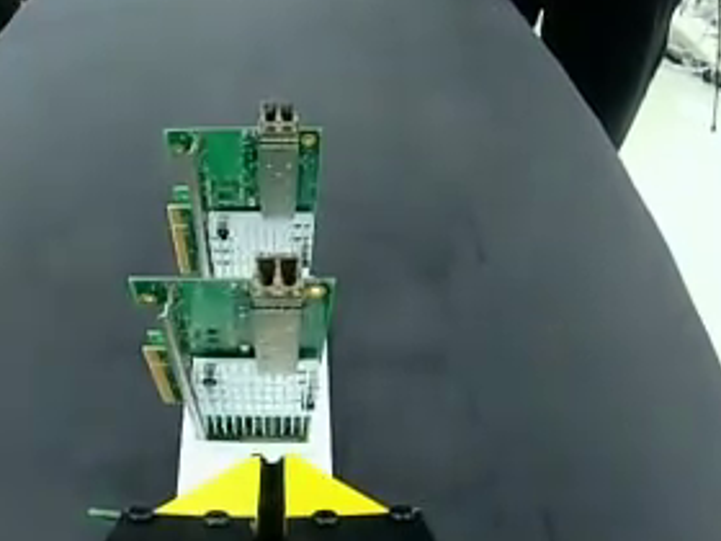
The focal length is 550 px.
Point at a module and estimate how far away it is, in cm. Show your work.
Pixel: (233, 346)
Endpoints: (145, 349), (325, 349)
Span in the image = 325 - 145 = 180 px
Actual span: about 6.8 cm
Depth = focal length * actual span / span in the image = 550 * 6.8 / 180 = 20.8 cm
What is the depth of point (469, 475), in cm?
26.6
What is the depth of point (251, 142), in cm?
21.9
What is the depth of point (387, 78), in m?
0.495
